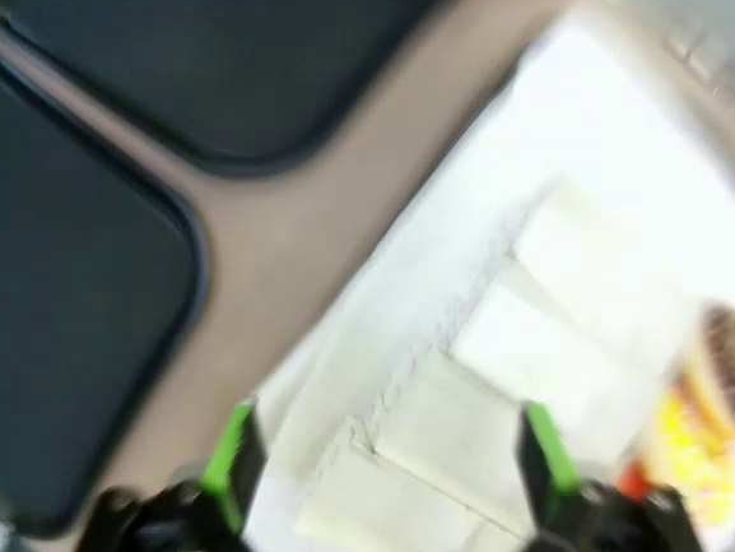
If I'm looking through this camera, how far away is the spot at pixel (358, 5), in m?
Roughly 0.182 metres
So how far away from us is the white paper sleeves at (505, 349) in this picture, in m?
Roughly 0.184 metres
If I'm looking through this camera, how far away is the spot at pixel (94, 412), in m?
Roughly 0.183 metres
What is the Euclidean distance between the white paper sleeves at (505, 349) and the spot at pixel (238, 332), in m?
Roughly 0.111 metres
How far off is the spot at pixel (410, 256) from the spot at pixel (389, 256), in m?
Roughly 0.009 metres
